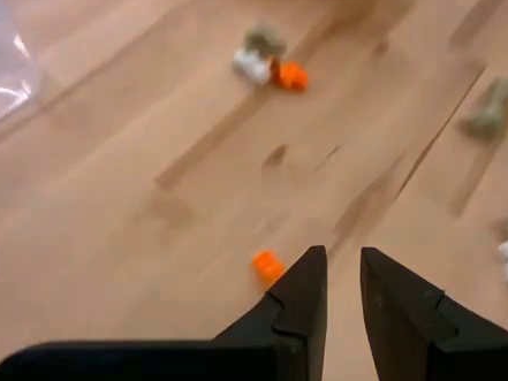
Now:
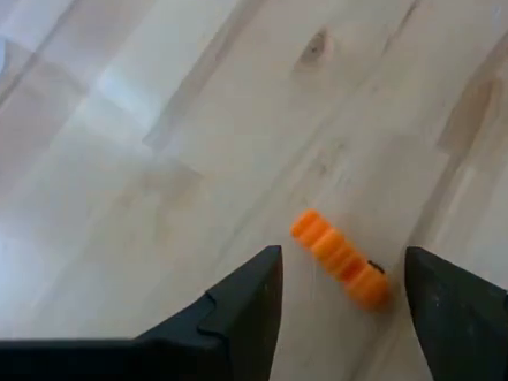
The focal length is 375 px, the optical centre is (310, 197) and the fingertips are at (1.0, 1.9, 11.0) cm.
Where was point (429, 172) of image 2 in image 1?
[327, 242]
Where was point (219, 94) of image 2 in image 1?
[213, 167]
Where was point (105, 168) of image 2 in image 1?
[124, 192]
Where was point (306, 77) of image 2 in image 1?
[269, 173]
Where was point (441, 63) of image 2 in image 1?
[344, 186]
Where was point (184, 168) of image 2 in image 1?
[184, 207]
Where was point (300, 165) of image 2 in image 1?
[258, 224]
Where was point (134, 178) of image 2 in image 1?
[144, 203]
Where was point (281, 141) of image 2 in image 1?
[249, 207]
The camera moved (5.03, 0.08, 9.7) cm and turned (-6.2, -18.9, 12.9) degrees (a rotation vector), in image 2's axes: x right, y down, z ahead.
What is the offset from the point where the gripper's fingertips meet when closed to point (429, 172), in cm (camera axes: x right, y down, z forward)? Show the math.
Same point in image 1: (327, 242)
Lens distortion: small
Without the rotation = (327, 242) rotated by (6.2, 18.9, -12.9) degrees = (462, 183)
Parallax in x = 462 - 429 = 33 px
Pixels from centre = 462 - 310 = 152 px
Depth = (focal length · move right - pixels from centre · move ahead) / parallax = (375 · 5.03 - 152 · 9.7) / 33 = (1886.25 - 1474.4) / 33 = 411.85 / 33 = 12.5 cm
Right of the camera = (x - centre x) · depth / focal length = (429 - 310) · 12.5 / 375 = 4.0 cm
Down from the camera = (y - centre y) · depth / focal length = (172 - 197) · 12.5 / 375 = -0.8 cm
Offset = (right, down, depth) - fingertips = (4.0, -0.8, 12.5) - (1.0, 1.9, 11.0) = (3.0, -2.7, 1.5) cm
If I closed now, would that point be between the fingertips? no
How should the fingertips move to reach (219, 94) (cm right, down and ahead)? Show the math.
Same point in image 1: (213, 167)
Lens distortion: small
Without the rotation = (213, 167) rotated by (6.2, 18.9, -12.9) degrees = (329, 136)
Parallax in x = 329 - 219 = 110 px
Pixels from centre = 329 - 310 = 19 px
Depth = (focal length · move right - pixels from centre · move ahead) / parallax = (375 · 5.03 - 19 · 9.7) / 110 = (1886.25 - 184.3) / 110 = 1701.95 / 110 = 15.5 cm
Right of the camera = (x - centre x) · depth / focal length = (219 - 310) · 15.5 / 375 = -3.8 cm
Down from the camera = (y - centre y) · depth / focal length = (94 - 197) · 15.5 / 375 = -4.3 cm
Offset = (right, down, depth) - fingertips = (-3.8, -4.3, 15.5) - (1.0, 1.9, 11.0) = (-4.8, -6.2, 4.5) cm
If I closed now, would that point be between the fingertips? no
